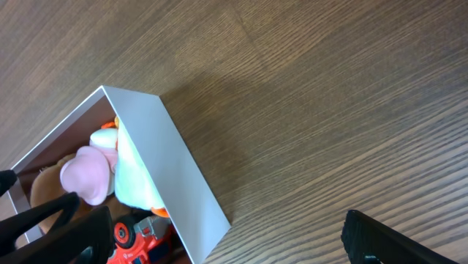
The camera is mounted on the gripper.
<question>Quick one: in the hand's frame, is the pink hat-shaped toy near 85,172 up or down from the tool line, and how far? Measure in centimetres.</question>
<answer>8.2 centimetres down</answer>
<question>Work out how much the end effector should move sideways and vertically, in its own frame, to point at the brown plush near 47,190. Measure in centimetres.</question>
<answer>21.3 centimetres to the left; 10.3 centimetres down</answer>
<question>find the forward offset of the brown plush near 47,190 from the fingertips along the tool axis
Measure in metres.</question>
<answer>0.144 metres</answer>
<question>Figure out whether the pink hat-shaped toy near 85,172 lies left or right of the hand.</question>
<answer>Left</answer>
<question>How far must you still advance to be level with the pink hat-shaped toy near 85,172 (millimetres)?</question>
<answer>150 millimetres</answer>
